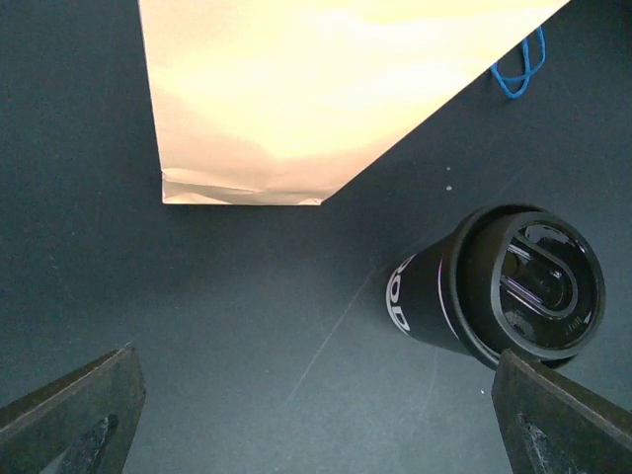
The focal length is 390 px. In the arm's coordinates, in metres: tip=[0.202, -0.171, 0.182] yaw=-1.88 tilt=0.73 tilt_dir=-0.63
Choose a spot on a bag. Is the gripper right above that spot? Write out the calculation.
Bag: pixel (279, 96)
Going straight down, the gripper lands at: (251, 347)
Error right in the picture ≈ -0.008 m (measured in the arm's xy plane; from this camera angle, the point appears right of the landing spot)
Error up in the picture ≈ 0.093 m
Picture right, in the arm's axes = (cos(yaw), sin(yaw)) = (cos(-1.88), sin(-1.88)) = (-0.304, -0.953)
Picture up, in the arm's axes = (-sin(yaw), cos(yaw)) = (0.953, -0.304)
Move = error right × picture right + error up × picture up = -0.008 × (-0.304, -0.953) + 0.093 × (0.953, -0.304) = (0.091, -0.021) m
New position = tip + move = (0.202, -0.171) + (0.091, -0.021) = (0.293, -0.192) m
Distance to move = √(0.091² + (-0.021)²) = 0.093 m
Lined up (within 0.02 m)? 0.093 ≥ 0.02, so no
